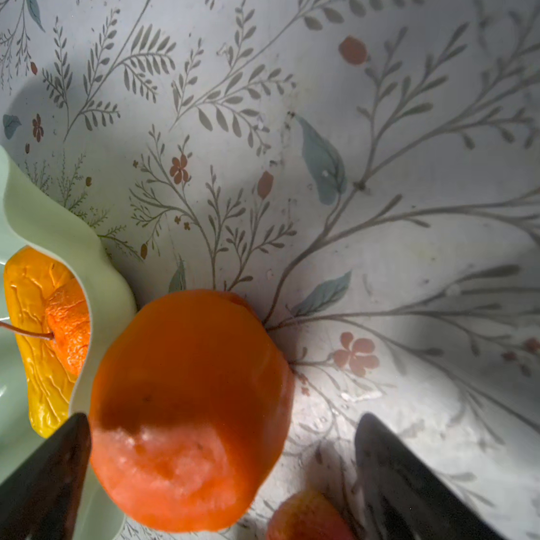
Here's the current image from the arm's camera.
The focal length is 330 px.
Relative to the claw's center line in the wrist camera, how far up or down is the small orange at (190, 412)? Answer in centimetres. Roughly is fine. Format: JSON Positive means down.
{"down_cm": -1}
